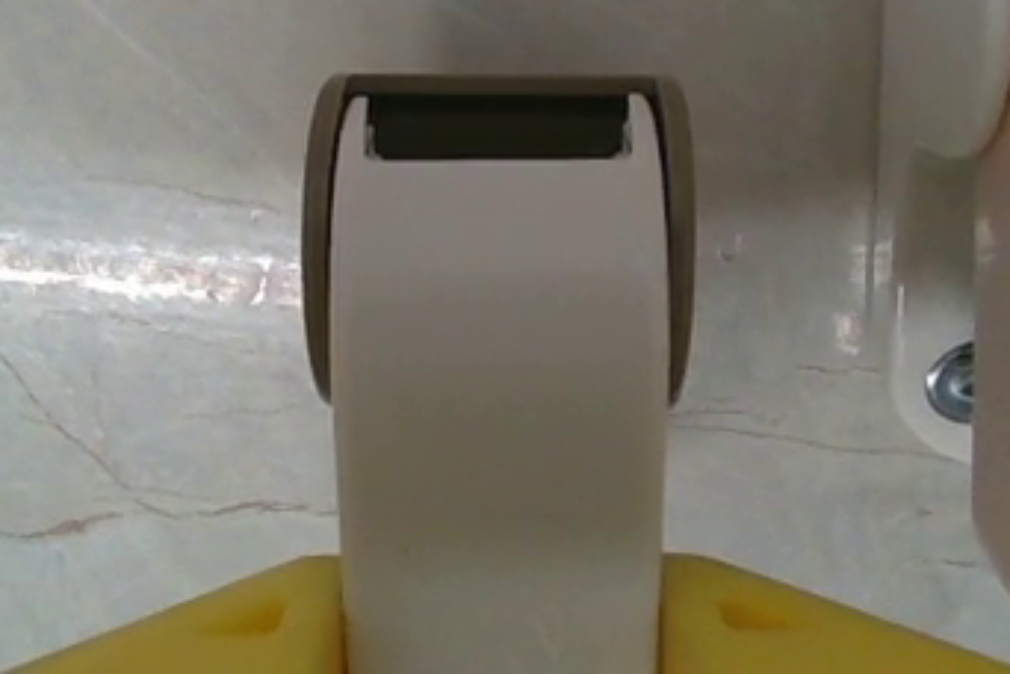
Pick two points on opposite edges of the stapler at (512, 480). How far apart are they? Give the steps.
Real span ≈ 2.2 cm
Edge pixels: (338, 480), (662, 480)
Apparent span = 662 - 338 = 324 px
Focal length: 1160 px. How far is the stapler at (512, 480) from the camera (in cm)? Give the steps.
Distance = focal length · real span / apparent span = 1160 · 2.2 / 324 = 7.9 cm
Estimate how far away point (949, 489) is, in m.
0.129
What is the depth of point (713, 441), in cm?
12.8
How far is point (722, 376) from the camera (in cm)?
12.4
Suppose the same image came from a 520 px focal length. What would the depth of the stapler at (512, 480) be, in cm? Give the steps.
Distance = focal length · real span / apparent span = 520 · 2.2 / 324 = 3.5 cm
